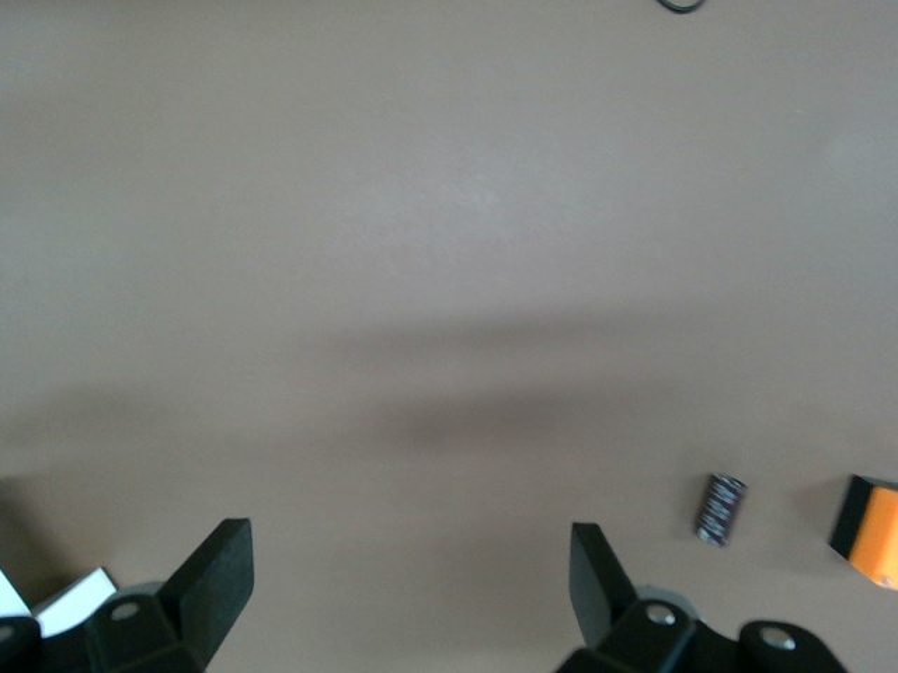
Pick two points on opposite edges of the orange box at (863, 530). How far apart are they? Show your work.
True size ≈ 8.4 cm
Edges: (863, 478), (863, 574)
Size in the image = 574 - 478 = 96 px
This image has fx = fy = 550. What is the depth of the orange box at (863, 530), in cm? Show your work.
Depth = focal length · true size / size in the image = 550 · 8.4 / 96 = 48.1 cm
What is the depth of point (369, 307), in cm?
51.5
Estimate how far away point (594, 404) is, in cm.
51.7
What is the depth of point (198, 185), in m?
0.51
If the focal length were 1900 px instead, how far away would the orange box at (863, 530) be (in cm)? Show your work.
Depth = focal length · true size / size in the image = 1900 · 8.4 / 96 = 166.2 cm
